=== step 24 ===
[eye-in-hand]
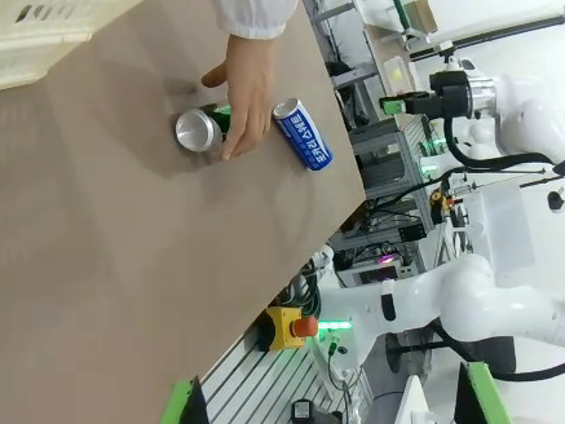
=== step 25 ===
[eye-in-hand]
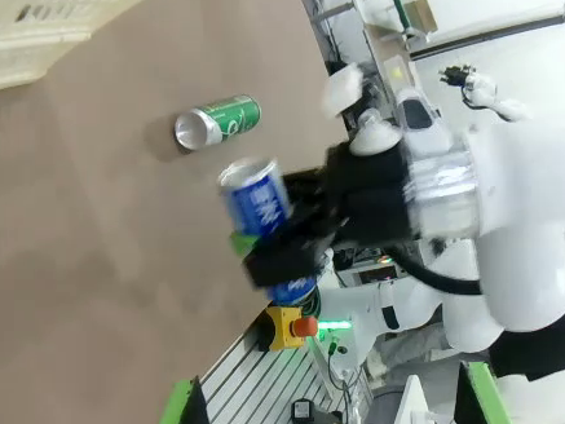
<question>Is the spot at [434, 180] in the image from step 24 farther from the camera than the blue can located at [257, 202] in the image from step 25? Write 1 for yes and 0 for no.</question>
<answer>1</answer>
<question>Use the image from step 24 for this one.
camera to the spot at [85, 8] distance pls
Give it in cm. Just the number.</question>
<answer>27.2</answer>
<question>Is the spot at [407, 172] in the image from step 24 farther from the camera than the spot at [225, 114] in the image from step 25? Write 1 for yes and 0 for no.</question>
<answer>1</answer>
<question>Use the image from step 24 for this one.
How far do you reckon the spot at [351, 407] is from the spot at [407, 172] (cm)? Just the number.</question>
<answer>169.1</answer>
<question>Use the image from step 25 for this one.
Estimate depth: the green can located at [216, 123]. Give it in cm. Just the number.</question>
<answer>53.3</answer>
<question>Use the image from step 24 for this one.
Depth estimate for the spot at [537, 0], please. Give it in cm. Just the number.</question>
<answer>330.9</answer>
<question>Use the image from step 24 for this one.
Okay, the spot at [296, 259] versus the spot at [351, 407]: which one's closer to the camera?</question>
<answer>spot at [296, 259]</answer>
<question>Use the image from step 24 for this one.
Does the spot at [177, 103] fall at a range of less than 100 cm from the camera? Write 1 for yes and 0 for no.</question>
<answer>1</answer>
